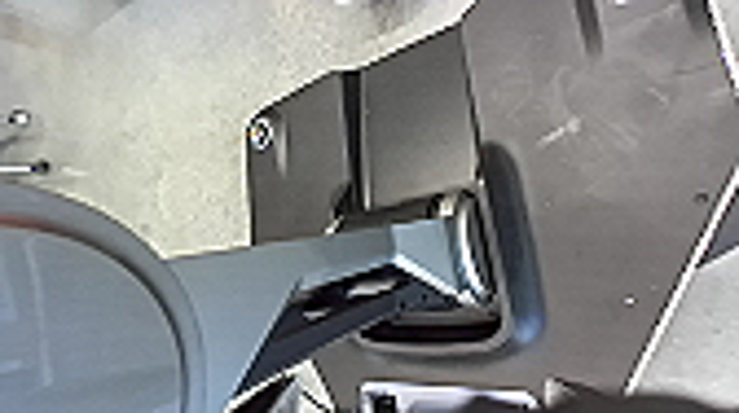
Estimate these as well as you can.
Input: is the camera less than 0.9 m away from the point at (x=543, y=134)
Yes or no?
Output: yes
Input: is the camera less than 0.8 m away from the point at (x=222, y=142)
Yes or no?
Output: no
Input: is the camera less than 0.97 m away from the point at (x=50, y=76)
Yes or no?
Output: no
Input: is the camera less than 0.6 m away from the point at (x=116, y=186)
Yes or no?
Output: no
